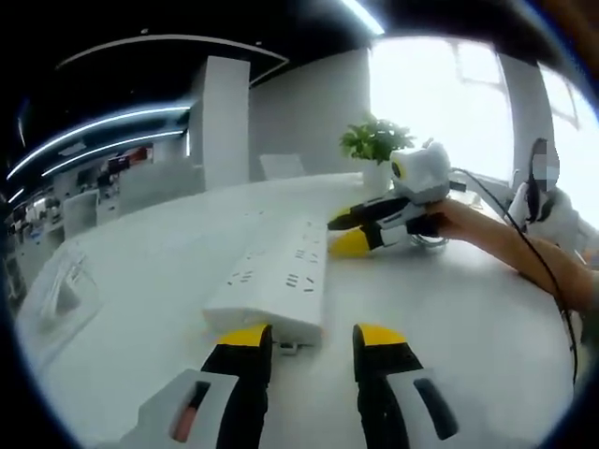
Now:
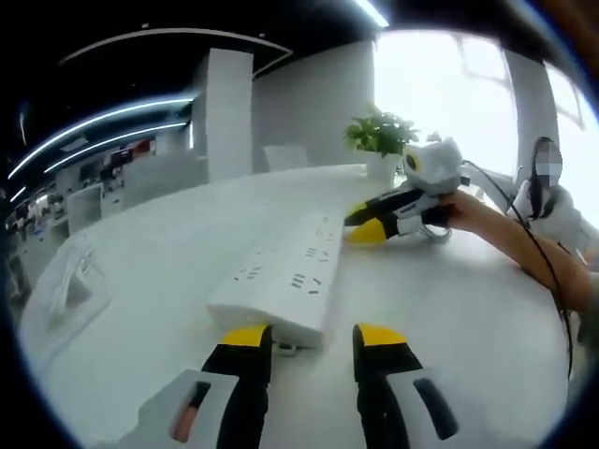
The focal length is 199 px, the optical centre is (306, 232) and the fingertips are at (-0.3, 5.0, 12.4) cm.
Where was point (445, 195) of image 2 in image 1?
[431, 204]
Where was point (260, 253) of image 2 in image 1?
[251, 258]
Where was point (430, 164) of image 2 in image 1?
[416, 171]
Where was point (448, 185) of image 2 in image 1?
[435, 193]
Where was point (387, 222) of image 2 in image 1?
[370, 232]
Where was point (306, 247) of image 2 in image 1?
[295, 249]
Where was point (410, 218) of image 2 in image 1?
[394, 228]
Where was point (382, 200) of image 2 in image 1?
[367, 206]
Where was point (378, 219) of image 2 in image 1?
[361, 228]
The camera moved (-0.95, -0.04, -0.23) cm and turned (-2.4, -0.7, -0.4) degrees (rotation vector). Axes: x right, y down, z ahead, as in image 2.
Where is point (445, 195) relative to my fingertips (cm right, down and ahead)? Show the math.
In image 1: (431, 204)
Lens distortion: too large to triangulate
Depth by eye ≈ 21.5 cm
Right of the camera ≈ 18.5 cm
Down from the camera ≈ -4.9 cm
Offset = (right, down, depth) − fingertips = (18.5, -4.9, 21.5) − (-0.3, 5.0, 12.4) = (18.8, -9.9, 9.1) cm
Between the fingers? no
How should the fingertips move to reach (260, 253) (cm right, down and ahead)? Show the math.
In image 1: (251, 258)
Lens distortion: too large to triangulate
Depth by eye ≈ 16.5 cm
Right of the camera = (x − centre x) × depth / focal length = (260 − 306) × 16.5 / 199 = -3.8 cm
Down from the camera = (y − centre y) × depth / focal length = (253 − 232) × 16.5 / 199 = 1.7 cm
Offset = (right, down, depth) − fingertips = (-3.8, 1.7, 16.5) − (-0.3, 5.0, 12.4) = (-3.5, -3.3, 4.1) cm
Between the fingers? no
